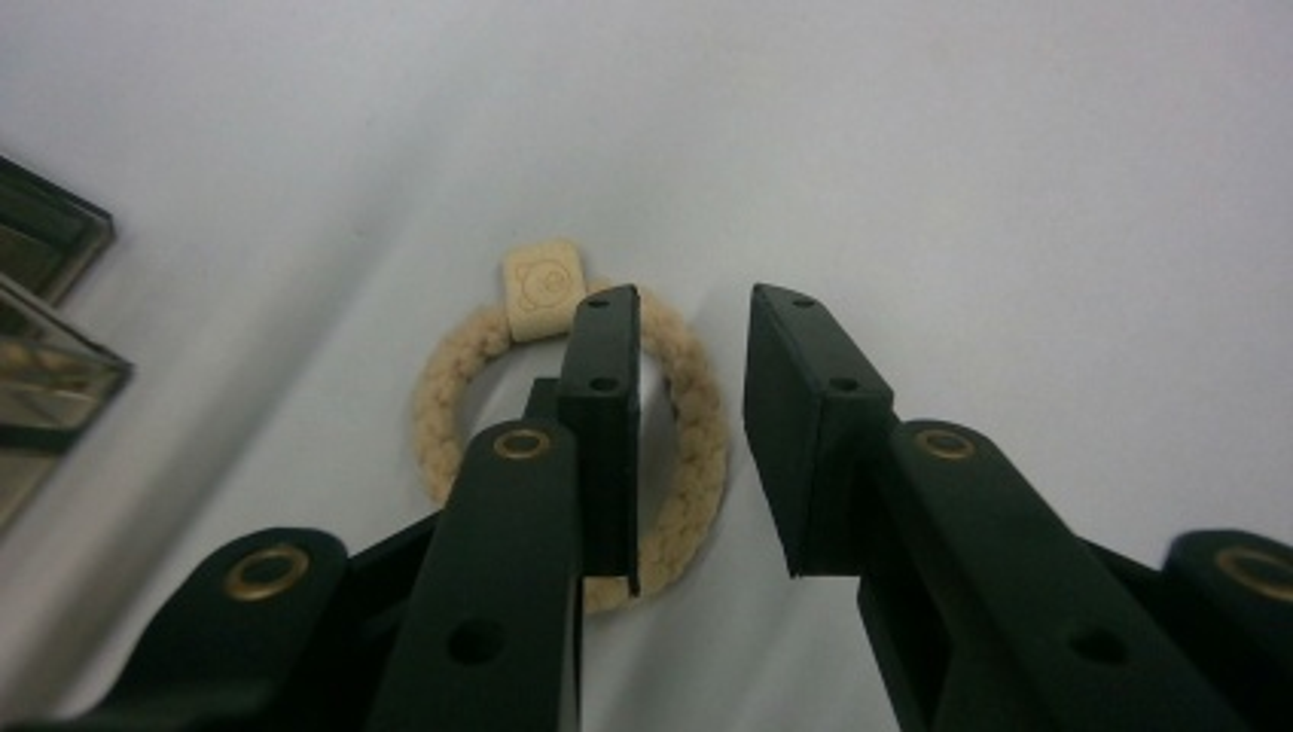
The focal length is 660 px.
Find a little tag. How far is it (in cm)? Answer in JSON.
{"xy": [544, 288], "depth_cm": 11.9}
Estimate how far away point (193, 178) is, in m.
0.131
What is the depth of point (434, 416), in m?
0.118
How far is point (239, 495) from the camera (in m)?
0.117
